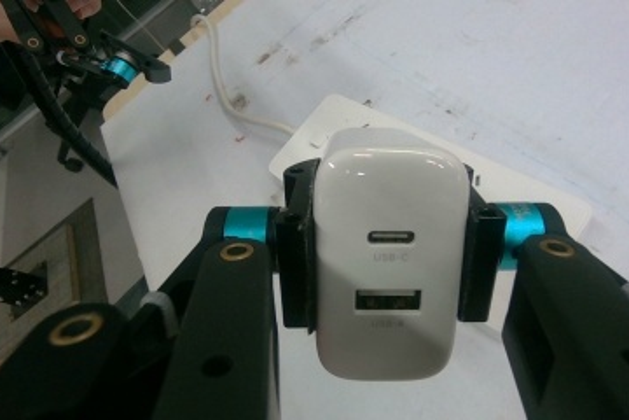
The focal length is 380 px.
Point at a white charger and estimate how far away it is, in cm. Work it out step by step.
Pixel: (392, 188)
Edge pixels: (317, 253), (462, 253)
Apparent size = 462 - 317 = 145 px
True size ≈ 3.4 cm
Distance = focal length * true size / apparent size = 380 * 3.4 / 145 = 8.9 cm
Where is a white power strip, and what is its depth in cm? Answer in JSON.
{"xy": [505, 186], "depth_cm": 22.4}
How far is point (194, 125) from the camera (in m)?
0.429
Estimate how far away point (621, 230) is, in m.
0.217
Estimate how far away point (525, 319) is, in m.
0.074
